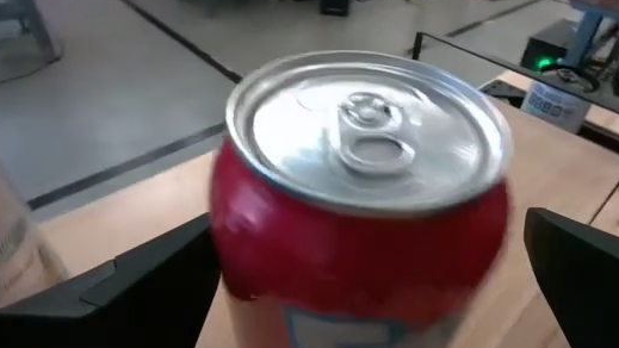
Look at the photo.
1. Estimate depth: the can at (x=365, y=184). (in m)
0.066 m.
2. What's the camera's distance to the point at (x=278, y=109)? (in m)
0.080 m from the camera.
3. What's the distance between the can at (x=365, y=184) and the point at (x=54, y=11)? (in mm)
approx 3908 mm
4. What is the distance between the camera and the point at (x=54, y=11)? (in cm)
Around 315.1 cm.
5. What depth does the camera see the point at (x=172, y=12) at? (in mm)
It's roughly 3235 mm from the lens.
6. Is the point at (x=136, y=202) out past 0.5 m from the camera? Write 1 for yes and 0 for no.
0
